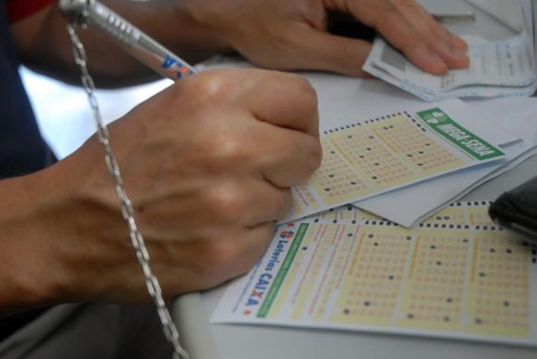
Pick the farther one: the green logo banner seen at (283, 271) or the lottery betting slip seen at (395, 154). The lottery betting slip is further.
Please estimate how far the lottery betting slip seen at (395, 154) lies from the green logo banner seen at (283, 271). Close to 10.1 centimeters.
